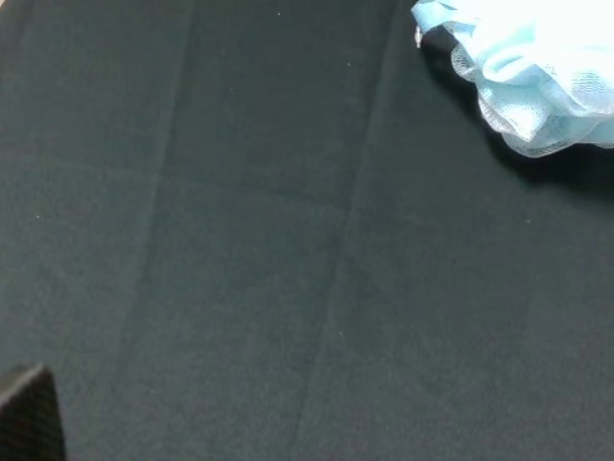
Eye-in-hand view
Can you tell how far point column 148, row 397 is from the camera? Answer in a sentence. -> The camera is separated from point column 148, row 397 by 35.1 cm.
Can you tell how far point column 556, row 425 is from the camera? Answer in a sentence. -> The camera is separated from point column 556, row 425 by 35.6 cm.
Can you tell how far point column 603, row 405 is from the camera? Answer in a sentence. -> The camera is separated from point column 603, row 405 by 36.2 cm.
